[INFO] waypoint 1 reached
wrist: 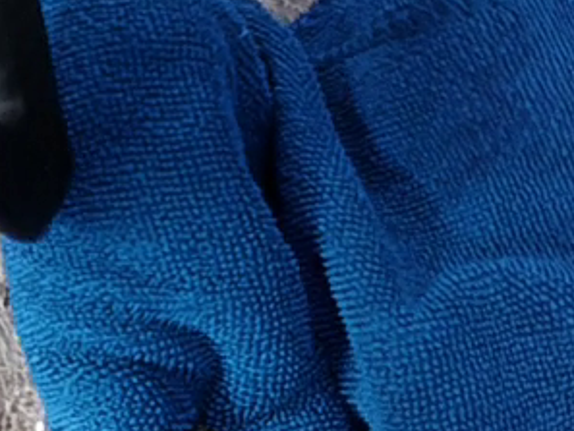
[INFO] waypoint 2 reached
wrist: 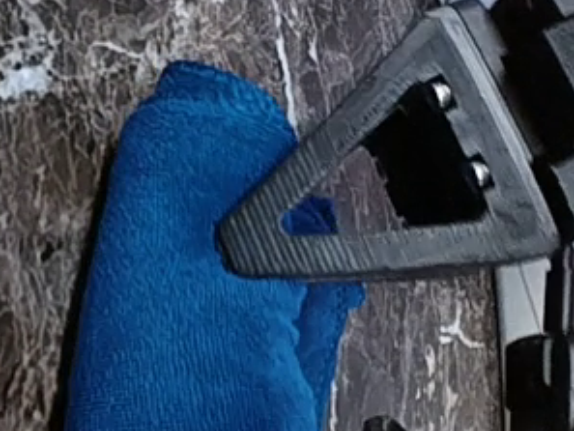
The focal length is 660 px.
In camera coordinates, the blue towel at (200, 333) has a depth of 14.8 centimeters.
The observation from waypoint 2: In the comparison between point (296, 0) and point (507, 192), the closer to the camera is point (507, 192).
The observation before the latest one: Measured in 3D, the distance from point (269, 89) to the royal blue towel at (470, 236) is 4.0 centimeters.
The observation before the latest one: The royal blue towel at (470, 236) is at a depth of 10.4 centimeters.
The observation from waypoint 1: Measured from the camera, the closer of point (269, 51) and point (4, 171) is point (4, 171).
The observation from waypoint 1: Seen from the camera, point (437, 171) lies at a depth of 10.9 centimeters.
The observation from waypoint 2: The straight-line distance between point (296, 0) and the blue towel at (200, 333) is 18.0 centimeters.
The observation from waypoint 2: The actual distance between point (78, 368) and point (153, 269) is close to 2.9 centimeters.
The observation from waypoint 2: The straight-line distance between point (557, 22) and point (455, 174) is 4.5 centimeters.
